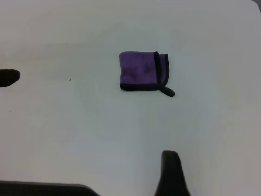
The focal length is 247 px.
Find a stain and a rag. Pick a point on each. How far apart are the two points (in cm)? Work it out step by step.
Stain: pixel (8, 77), depth ≈ 60.1 cm
Rag: pixel (142, 70), depth ≈ 59.6 cm
Difference across the image ≈ 32.4 cm
Depth difference = 60.1 - 59.6 = 0.5 cm
Total distance = sqrt(difference across the image^2 + depth difference^2) = sqrt(32.4^2 + 0.5^2) = 32.4 cm
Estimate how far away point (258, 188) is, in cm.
45.4
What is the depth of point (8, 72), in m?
0.609
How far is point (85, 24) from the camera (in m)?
0.703
